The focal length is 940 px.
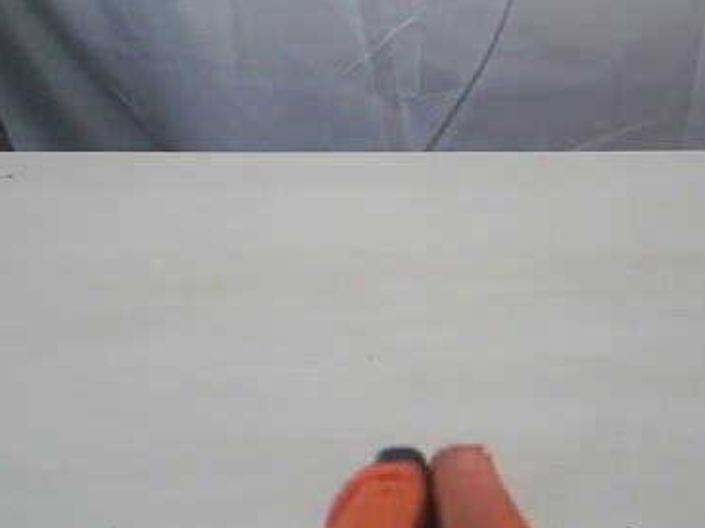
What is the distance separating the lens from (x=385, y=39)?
0.80 metres

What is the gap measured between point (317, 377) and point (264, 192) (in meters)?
0.21

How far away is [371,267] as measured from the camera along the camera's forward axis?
0.55 metres

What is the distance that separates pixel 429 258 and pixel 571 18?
13.00 inches

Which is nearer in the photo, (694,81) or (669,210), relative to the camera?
(669,210)

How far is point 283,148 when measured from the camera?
0.86 meters

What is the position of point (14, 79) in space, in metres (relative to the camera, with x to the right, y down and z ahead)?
(-0.317, -0.174, 0.925)

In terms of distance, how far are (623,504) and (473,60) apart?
19.65 inches

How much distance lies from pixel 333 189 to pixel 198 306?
0.16m

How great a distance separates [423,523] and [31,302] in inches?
17.77

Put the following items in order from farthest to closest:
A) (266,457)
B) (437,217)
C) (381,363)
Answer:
(437,217) → (381,363) → (266,457)

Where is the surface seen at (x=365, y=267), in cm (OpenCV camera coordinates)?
(0.8, 0.2, 54.7)

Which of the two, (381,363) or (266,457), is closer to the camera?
(266,457)

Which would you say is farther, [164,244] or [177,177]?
[177,177]

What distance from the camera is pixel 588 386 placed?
1.481 feet

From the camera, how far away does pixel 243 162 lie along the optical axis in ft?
2.21

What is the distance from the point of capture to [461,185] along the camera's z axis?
0.65m

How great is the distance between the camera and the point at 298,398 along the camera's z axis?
0.44 m

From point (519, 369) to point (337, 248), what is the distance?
0.500 feet

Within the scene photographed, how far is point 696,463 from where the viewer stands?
1.326 ft

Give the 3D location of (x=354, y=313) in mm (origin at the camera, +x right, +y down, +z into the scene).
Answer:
(1, 27, 505)

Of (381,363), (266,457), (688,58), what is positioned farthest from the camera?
(688,58)

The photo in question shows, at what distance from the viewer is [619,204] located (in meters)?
0.63
